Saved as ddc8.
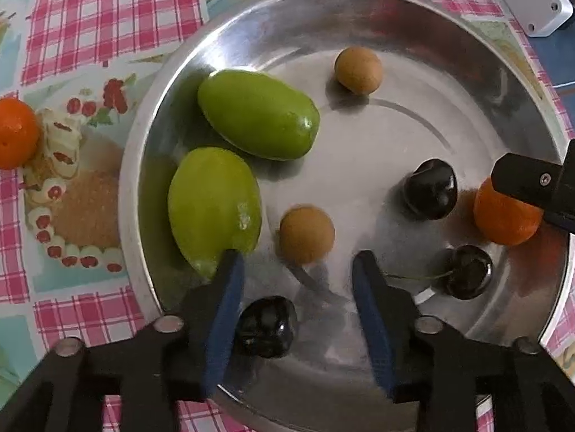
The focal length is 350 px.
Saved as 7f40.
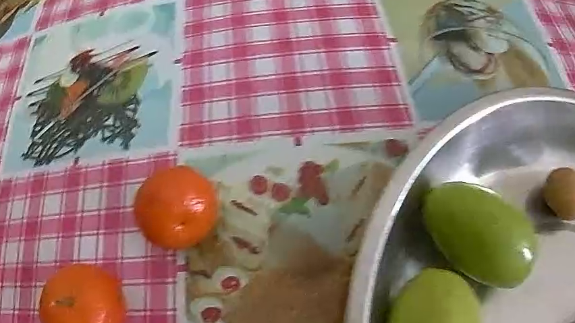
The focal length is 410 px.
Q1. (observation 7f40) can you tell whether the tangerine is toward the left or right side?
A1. Left

